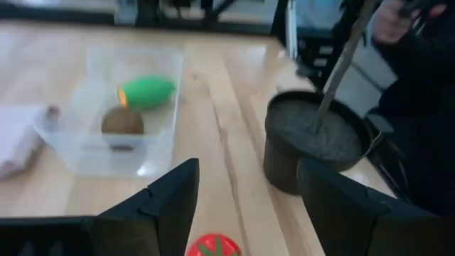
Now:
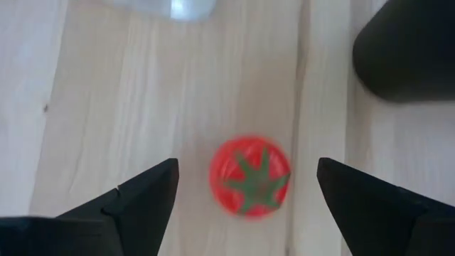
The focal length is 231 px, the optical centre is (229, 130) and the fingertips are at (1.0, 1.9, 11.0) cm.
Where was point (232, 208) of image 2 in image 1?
out of view
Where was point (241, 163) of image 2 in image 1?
[203, 252]
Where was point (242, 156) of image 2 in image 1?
[204, 247]
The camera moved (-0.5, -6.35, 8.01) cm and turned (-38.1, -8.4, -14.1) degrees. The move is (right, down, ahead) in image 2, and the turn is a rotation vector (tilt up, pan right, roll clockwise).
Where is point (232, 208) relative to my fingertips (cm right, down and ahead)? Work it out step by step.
Match in image 1: out of view, so can't triangulate
Depth by eye: about 13.4 cm
Right of the camera = (x - centre x) * depth / focal length = (232 - 229) * 13.4 / 231 = 0.2 cm
Down from the camera = (y - centre y) * depth / focal length = (208 - 130) * 13.4 / 231 = 4.5 cm
Offset = (right, down, depth) - fingertips = (0.2, 4.5, 13.4) - (1.0, 1.9, 11.0) = (-0.8, 2.6, 2.4) cm
Between the fingers? no
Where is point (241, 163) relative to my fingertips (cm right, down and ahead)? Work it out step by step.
Match in image 1: (203, 252)
Lens distortion: small
With the camera's turn undone = (203, 252) rotated by (38.1, 8.4, 14.1) degrees = (231, 84)
Shift in y = 84 - 163 = -79 px
Pixels from centre = 84 - 130 = -46 px
Depth = (focal length * move down - pixels from centre * move ahead) / shift = (231 * (-6.35) - (-46) * 8.01) / (-79) = (-1466.85 - (-368.46)) / (-79) = -1098.39 / (-79) = 13.9 cm
Right of the camera = (x - centre x) * depth / focal length = (241 - 229) * 13.9 / 231 = 0.7 cm
Down from the camera = (y - centre y) * depth / focal length = (163 - 130) * 13.9 / 231 = 2.0 cm
Offset = (right, down, depth) - fingertips = (0.7, 2.0, 13.9) - (1.0, 1.9, 11.0) = (-0.3, 0.1, 2.9) cm
Between the fingers? no
